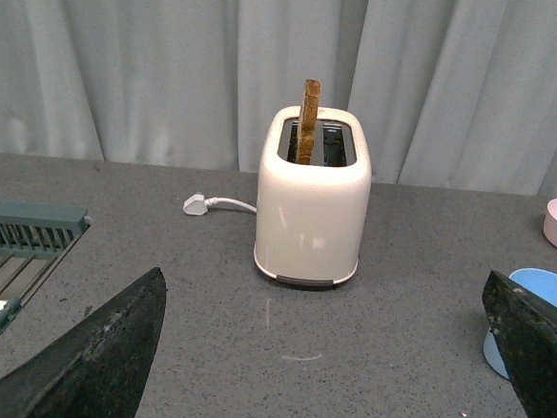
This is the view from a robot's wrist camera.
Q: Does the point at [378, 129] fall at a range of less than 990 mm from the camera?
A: Yes.
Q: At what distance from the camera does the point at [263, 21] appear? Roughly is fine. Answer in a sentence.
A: The camera is separated from the point at [263, 21] by 578 mm.
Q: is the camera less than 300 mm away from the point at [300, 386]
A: No.
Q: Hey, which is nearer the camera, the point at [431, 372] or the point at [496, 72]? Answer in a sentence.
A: Between the point at [431, 372] and the point at [496, 72], the one closer to the camera is the point at [431, 372].
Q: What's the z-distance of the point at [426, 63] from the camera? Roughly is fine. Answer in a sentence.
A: The camera sees the point at [426, 63] at a depth of 606 mm.
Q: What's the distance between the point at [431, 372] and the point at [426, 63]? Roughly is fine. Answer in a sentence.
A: A string stretched from the point at [431, 372] to the point at [426, 63] would measure 466 mm.
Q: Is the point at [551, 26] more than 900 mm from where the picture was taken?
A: No.
